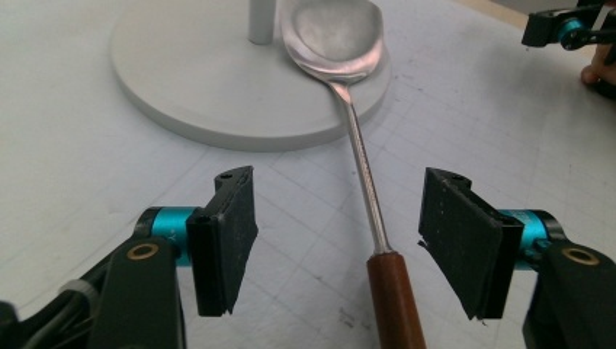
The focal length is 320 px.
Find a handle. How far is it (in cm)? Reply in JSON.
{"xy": [401, 335], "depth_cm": 12.7}
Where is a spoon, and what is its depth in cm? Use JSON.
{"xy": [331, 28], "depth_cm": 24.1}
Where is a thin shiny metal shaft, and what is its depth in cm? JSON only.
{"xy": [371, 199], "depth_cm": 17.9}
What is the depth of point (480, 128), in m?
0.24
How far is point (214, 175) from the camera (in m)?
0.18
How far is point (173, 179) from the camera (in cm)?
17.4
